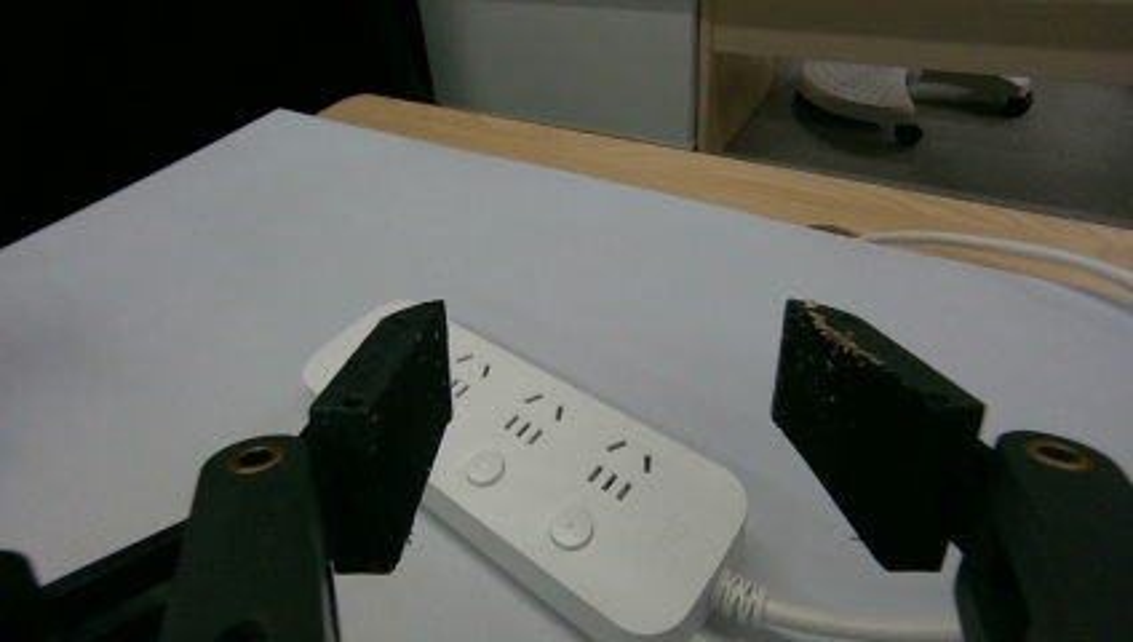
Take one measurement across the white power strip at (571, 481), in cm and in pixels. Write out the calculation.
True span ≈ 7.1 cm
Edges: (519, 578), (611, 409)
Span in pixels = √((611 − 519)² + (578 − 409)²) = 192 px
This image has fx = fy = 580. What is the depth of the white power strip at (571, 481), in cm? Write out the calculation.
Distance = focal length × true span ÷ span in pixels = 580 × 7.1 ÷ 192 = 21.4 cm
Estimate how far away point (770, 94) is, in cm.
191.4
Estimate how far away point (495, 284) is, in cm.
35.4
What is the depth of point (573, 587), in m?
0.183
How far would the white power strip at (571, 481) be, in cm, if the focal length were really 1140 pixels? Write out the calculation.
Distance = focal length × true span ÷ span in pixels = 1140 × 7.1 ÷ 192 = 42.2 cm
